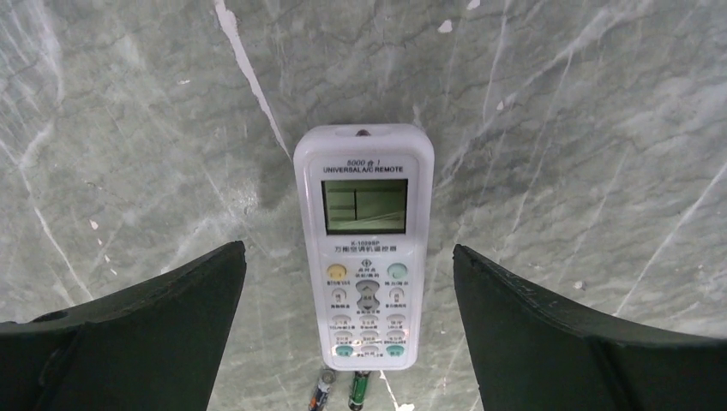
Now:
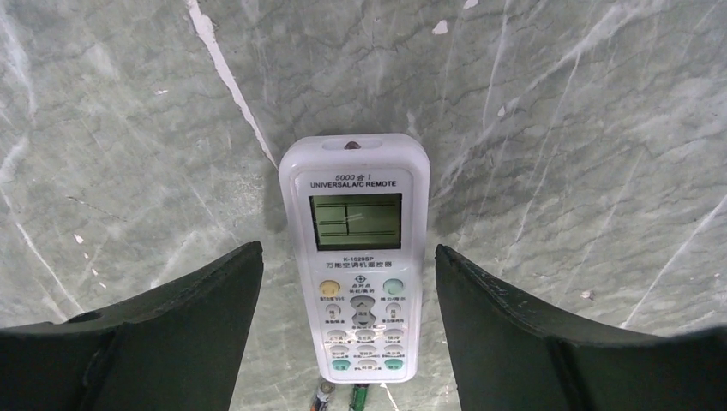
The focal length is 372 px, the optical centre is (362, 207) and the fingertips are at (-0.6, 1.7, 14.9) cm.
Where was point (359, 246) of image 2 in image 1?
[366, 230]
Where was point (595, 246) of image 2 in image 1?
[586, 237]
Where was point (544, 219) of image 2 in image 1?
[539, 210]
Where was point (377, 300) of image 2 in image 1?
[382, 285]
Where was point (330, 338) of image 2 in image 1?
[335, 323]
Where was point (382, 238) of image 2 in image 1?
[388, 223]
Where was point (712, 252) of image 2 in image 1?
[695, 244]
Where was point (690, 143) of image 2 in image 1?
[673, 138]
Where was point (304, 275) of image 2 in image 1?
[313, 259]
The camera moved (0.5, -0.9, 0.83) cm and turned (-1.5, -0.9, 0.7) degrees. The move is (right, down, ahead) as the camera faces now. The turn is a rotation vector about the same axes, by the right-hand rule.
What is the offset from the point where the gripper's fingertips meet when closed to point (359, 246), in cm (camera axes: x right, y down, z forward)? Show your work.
Same point in image 1: (366, 230)
Lens distortion: small
Without the rotation = (366, 230) rotated by (1.5, 0.9, -0.7) degrees = (372, 220)
Parallax in y = 220 - 246 = -26 px
Pixels from centre = 220 - 207 = 13 px
Depth = (focal length * move down - pixels from centre * move ahead) / parallax = (372 * (-0.9) - 13 * 0.83) / (-26) = (-334.8 - 10.79) / (-26) = -345.59 / (-26) = 13.3 cm
Right of the camera = (x - centre x) * depth / focal length = (359 - 362) * 13.3 / 372 = -0.1 cm
Down from the camera = (y - centre y) * depth / focal length = (246 - 207) * 13.3 / 372 = 1.4 cm
Offset = (right, down, depth) - fingertips = (-0.1, 1.4, 13.3) - (-0.6, 1.7, 14.9) = (0.5, -0.3, -1.6) cm
Between the fingers? maybe
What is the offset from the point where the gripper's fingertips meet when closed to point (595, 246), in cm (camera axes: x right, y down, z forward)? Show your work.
Same point in image 1: (586, 237)
Lens distortion: small
Without the rotation = (586, 237) rotated by (1.5, 0.9, -0.7) degrees = (594, 225)
Parallax in y = 225 - 246 = -21 px
Pixels from centre = 225 - 207 = 18 px
Depth = (focal length * move down - pixels from centre * move ahead) / parallax = (372 * (-0.9) - 18 * 0.83) / (-21) = (-334.8 - 14.94) / (-21) = -349.74 / (-21) = 16.7 cm
Right of the camera = (x - centre x) * depth / focal length = (595 - 362) * 16.7 / 372 = 10.5 cm
Down from the camera = (y - centre y) * depth / focal length = (246 - 207) * 16.7 / 372 = 1.8 cm
Offset = (right, down, depth) - fingertips = (10.5, 1.8, 16.7) - (-0.6, 1.7, 14.9) = (11.1, 0.1, 1.8) cm
Between the fingers? no
